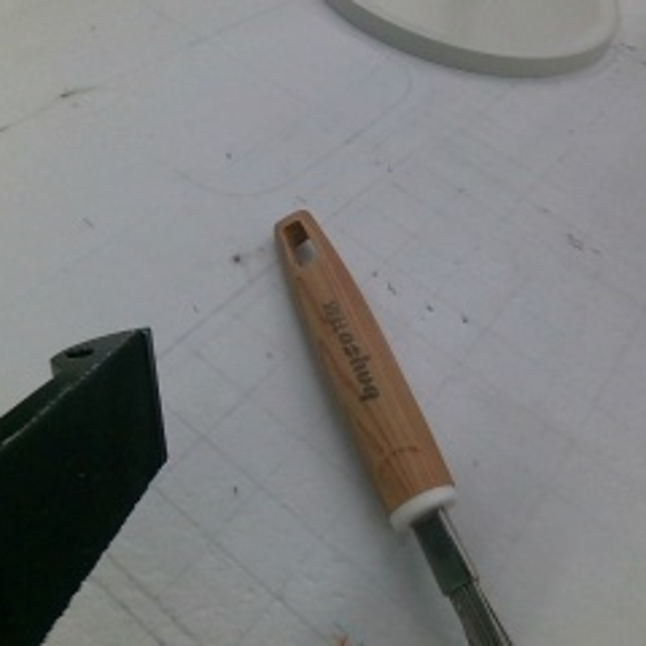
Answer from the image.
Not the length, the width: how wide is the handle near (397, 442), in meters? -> 0.022m
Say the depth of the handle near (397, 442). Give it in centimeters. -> 16.6cm
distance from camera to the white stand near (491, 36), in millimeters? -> 330mm
